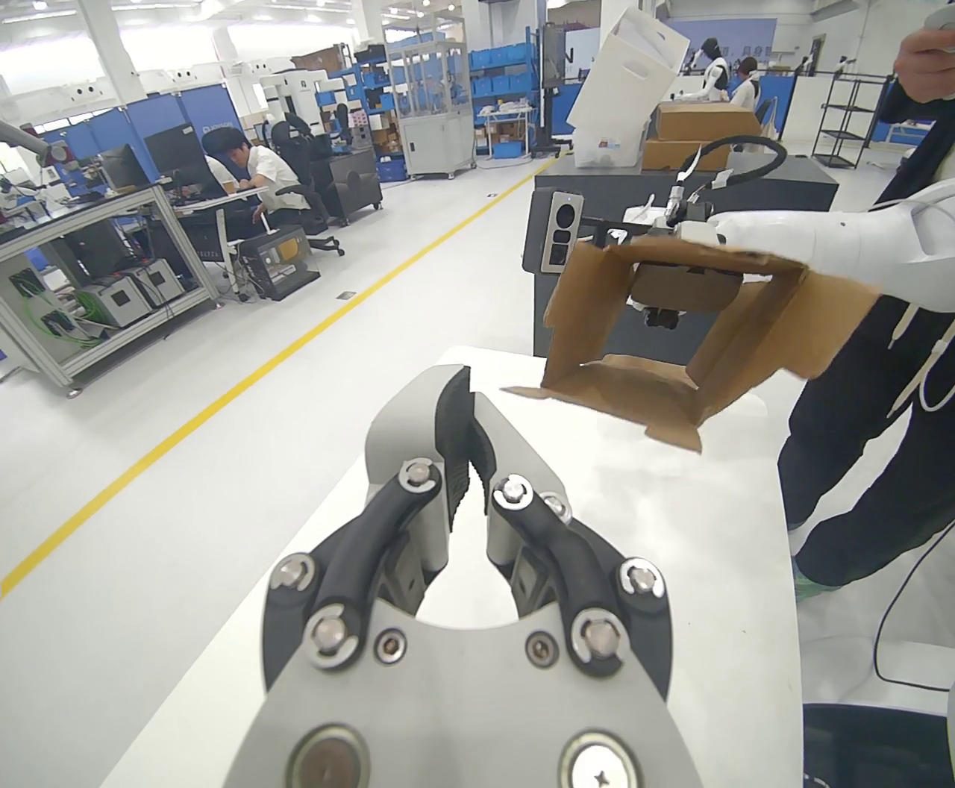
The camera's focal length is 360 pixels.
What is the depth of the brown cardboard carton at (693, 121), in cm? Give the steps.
Real size ≈ 23.9 cm
Endpoints: (655, 121), (758, 122)
Size in pixels = √((758 - 655)² + (122 - 121)²) = 103 px
Depth = focal length × real size / size in pixels = 360 × 23.9 / 103 = 83.5 cm
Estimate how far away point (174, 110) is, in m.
4.467
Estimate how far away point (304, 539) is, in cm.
48.7
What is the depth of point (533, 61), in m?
4.873
